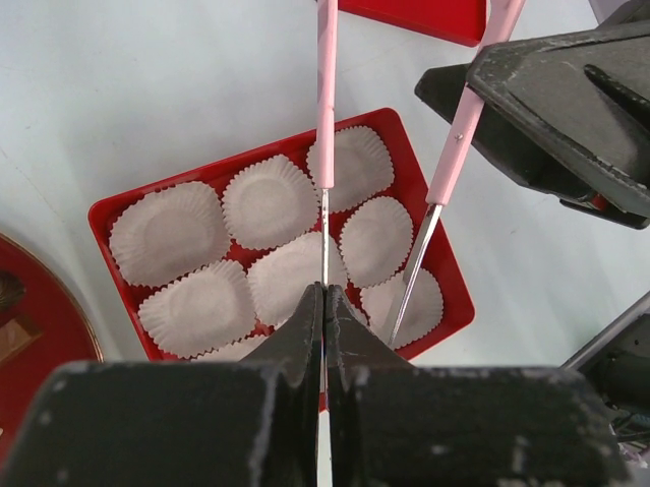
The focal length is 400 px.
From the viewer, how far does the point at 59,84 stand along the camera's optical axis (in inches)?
12.13

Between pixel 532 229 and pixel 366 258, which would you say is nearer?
pixel 366 258

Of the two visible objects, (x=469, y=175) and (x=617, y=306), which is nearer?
(x=469, y=175)

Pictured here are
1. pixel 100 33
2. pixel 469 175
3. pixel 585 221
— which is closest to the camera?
pixel 100 33

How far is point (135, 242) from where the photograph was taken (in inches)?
11.86

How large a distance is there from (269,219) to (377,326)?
0.437 feet

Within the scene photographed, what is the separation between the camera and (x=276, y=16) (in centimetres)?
36.9

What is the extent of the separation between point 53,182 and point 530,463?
1.170 ft

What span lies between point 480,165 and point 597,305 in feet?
0.746

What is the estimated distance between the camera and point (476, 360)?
0.408 meters

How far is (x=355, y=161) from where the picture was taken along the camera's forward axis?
36.5cm

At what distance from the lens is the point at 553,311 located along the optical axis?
1.463 feet

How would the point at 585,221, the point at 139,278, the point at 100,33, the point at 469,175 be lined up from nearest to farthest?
1. the point at 139,278
2. the point at 100,33
3. the point at 469,175
4. the point at 585,221

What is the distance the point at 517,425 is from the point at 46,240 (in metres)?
0.348

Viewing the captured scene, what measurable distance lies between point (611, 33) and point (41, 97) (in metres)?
0.359

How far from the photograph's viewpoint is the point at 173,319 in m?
0.299

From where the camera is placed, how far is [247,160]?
31.6 cm

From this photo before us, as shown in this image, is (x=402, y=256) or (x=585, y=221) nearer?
(x=402, y=256)

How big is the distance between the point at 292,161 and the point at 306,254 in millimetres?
81

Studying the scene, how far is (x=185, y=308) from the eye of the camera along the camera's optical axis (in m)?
0.302

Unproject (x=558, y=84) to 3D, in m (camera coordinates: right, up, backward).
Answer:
(0.074, 0.050, -0.123)

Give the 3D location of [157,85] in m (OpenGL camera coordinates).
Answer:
(-0.140, 0.131, -0.330)

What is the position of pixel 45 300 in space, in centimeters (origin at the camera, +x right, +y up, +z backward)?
(-20.4, -4.2, -28.9)
